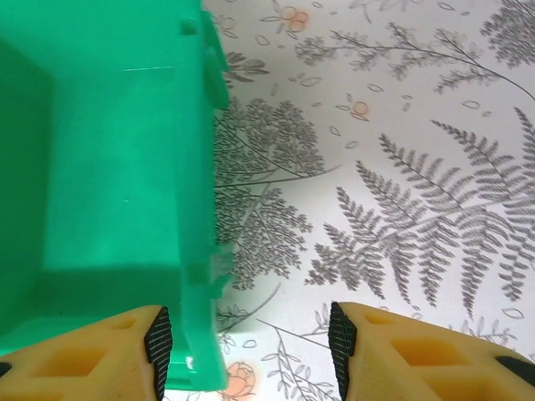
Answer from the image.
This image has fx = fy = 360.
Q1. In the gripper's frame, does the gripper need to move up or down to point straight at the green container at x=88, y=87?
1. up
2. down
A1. 1

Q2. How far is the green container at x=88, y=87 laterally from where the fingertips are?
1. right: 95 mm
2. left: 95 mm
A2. 2

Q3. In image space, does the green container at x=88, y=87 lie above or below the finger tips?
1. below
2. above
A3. 2

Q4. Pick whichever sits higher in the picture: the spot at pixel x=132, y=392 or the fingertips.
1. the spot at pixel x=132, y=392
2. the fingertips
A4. 2

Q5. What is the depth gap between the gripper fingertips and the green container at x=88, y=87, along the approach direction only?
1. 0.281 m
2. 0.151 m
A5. 2

